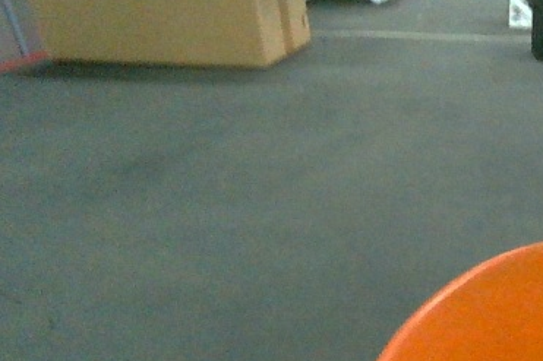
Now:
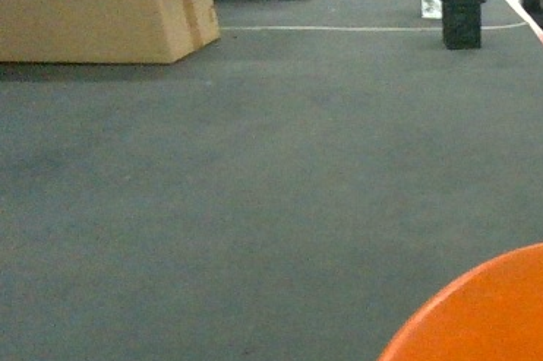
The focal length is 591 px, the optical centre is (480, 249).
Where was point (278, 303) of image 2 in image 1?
[373, 329]
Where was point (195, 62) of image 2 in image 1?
[288, 67]
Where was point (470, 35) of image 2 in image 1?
out of view
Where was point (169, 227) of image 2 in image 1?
[262, 238]
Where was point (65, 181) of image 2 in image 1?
[165, 185]
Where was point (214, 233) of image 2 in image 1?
[307, 247]
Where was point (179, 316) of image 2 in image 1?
[273, 336]
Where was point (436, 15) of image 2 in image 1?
[524, 24]
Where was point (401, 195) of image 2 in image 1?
[495, 216]
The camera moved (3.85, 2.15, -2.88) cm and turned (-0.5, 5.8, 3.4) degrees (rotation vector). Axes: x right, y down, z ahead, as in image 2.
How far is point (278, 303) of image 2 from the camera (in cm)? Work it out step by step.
In image 1: (373, 329)
Lens distortion: small
Without the rotation = (373, 329) rotated by (0.5, -5.8, -3.4) degrees = (315, 334)
Disparity in x = 315 - 278 = 37 px
Pixels from centre = 315 - 480 = -165 px
Depth = (focal length * move right - pixels from centre * move ahead) / disparity = (591 * 3.85 - (-165) * (-2.88)) / 37 = (2275.35 - 475.2) / 37 = 1800.15 / 37 = 48.7 cm
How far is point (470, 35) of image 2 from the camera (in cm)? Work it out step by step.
In image 1: out of view, so can't triangulate
Depth by eye ≈ 127.6 cm
